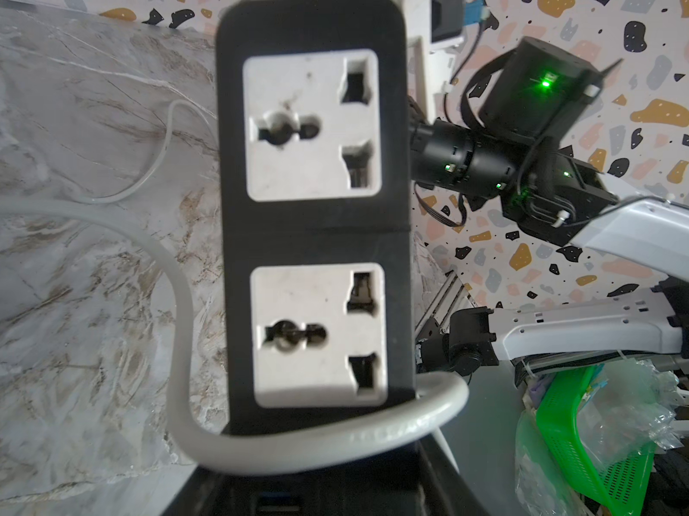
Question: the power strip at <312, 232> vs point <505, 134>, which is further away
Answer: point <505, 134>

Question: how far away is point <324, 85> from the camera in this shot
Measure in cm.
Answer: 6.8 cm

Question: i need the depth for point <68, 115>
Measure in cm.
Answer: 34.9 cm

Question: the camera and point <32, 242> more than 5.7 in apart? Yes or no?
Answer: yes

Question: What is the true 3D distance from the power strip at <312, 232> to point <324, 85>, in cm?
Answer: 3.2 cm

